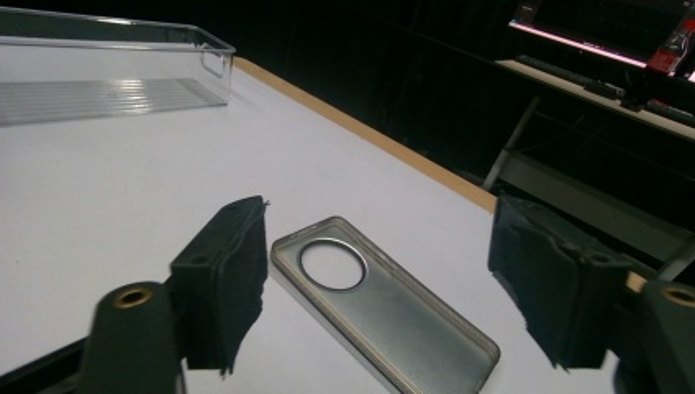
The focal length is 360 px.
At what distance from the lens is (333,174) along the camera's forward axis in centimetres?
39.8

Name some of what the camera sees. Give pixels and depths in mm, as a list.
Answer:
- phone case (386, 309): 254 mm

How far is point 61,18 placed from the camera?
0.380 meters

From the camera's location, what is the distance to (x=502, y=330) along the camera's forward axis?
0.880ft

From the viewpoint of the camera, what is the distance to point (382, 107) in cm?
167.2

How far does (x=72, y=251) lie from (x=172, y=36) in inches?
13.46

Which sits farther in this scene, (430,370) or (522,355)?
(522,355)

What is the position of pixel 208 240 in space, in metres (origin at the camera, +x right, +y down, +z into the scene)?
(-0.028, 0.009, 0.071)

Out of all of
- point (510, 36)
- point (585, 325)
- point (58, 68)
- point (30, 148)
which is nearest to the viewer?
point (585, 325)

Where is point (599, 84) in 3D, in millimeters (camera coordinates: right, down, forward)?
(888, -394, 1244)

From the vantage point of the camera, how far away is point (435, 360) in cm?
23.0

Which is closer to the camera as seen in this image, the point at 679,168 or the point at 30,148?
the point at 30,148

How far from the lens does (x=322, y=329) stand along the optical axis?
0.748ft

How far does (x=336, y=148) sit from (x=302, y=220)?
166 millimetres

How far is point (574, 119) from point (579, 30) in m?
0.395

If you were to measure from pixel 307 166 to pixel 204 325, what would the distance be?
340 mm

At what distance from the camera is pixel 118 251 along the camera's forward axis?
236 millimetres

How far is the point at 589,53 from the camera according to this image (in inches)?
53.30
